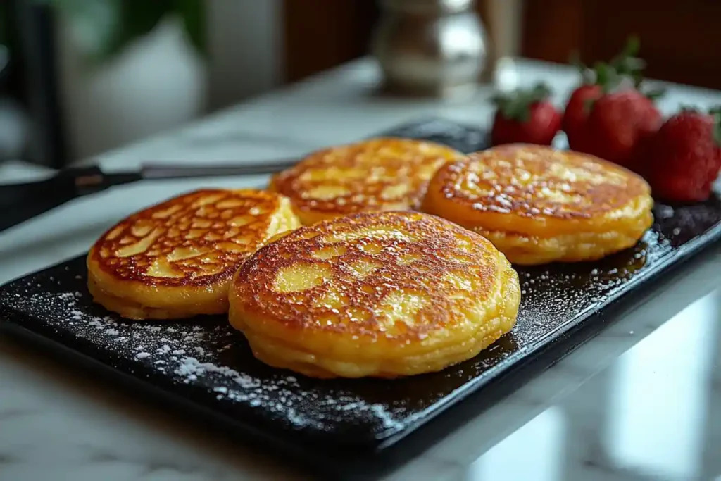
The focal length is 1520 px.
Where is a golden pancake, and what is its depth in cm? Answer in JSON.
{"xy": [373, 296], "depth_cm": 44.7}
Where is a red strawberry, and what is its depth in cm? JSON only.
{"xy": [609, 108], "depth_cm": 58.2}
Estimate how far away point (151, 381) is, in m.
0.44
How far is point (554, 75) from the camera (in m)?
0.78
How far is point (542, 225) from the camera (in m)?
0.50
